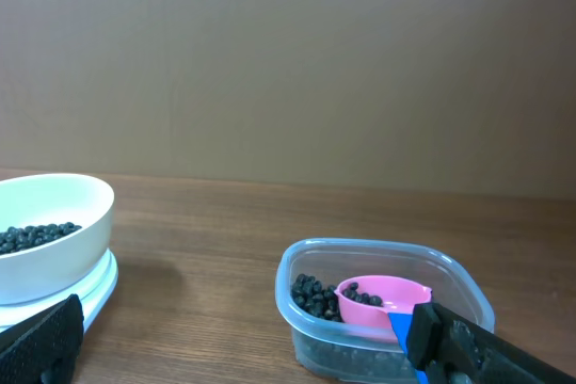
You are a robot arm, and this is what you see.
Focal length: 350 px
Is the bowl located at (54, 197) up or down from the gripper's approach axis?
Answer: down
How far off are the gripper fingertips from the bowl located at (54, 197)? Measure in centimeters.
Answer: 37.9
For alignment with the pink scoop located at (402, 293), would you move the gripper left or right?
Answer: right
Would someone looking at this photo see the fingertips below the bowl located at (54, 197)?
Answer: yes
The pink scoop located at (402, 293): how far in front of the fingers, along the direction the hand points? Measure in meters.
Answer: 0.172
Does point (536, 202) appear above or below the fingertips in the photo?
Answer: above
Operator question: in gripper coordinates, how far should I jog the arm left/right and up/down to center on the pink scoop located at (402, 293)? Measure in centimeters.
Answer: 13.5 right; 14.0 down
